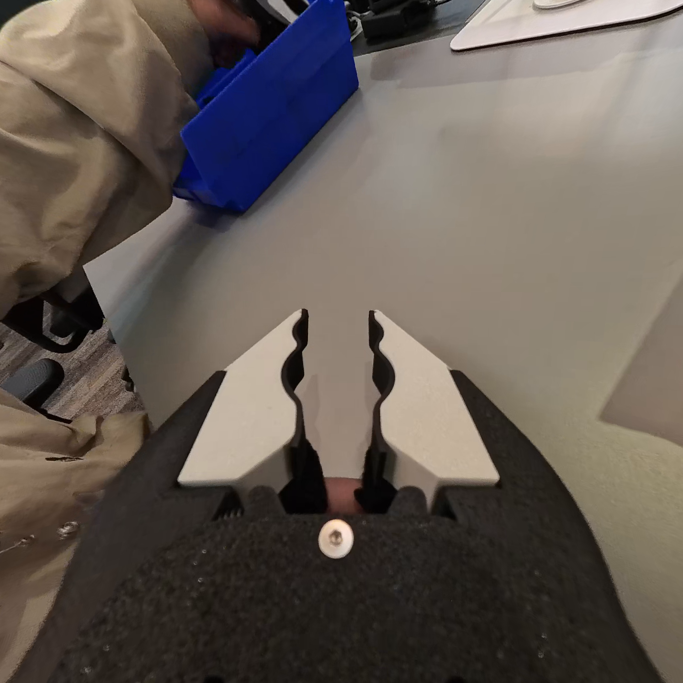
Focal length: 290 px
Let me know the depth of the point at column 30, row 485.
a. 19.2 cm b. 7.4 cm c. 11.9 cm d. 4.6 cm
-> a.
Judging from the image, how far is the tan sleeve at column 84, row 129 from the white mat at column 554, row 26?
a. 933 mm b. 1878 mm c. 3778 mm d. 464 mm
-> d.
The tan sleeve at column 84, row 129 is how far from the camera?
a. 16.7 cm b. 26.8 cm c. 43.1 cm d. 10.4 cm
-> b.
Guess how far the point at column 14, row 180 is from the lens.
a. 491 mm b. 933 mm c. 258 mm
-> c.
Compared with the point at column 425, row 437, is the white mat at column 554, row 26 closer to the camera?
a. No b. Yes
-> a.
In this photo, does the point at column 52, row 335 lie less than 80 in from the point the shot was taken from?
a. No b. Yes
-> b.
